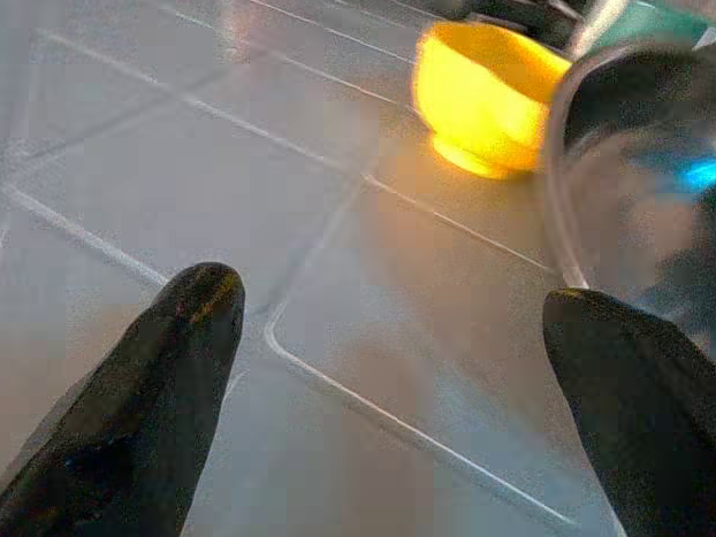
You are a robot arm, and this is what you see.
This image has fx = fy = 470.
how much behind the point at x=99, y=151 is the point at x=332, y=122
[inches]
2.8 in
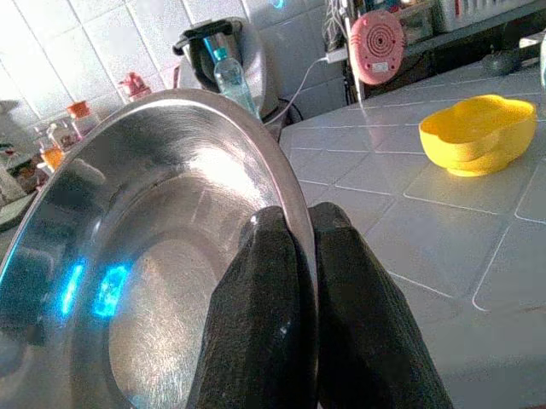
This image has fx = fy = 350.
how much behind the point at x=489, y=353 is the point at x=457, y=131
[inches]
7.7 in
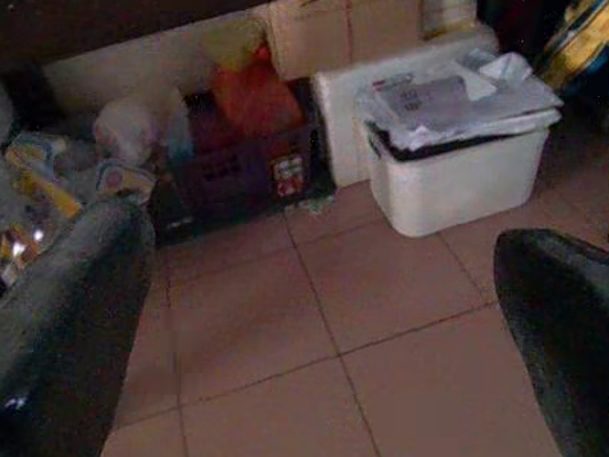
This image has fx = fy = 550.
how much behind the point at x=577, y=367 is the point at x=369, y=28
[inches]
36.6 in
